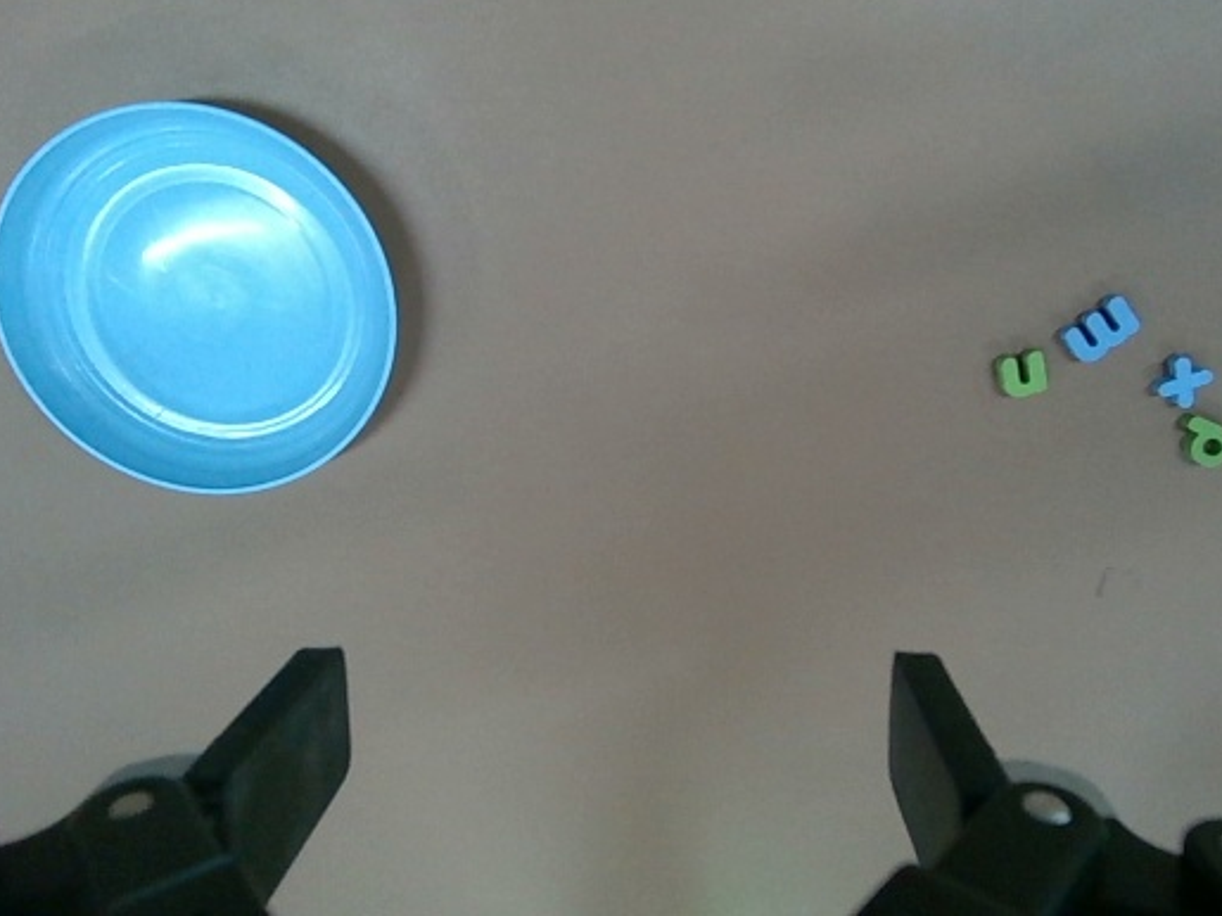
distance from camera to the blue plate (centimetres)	47.3
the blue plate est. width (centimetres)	20.0
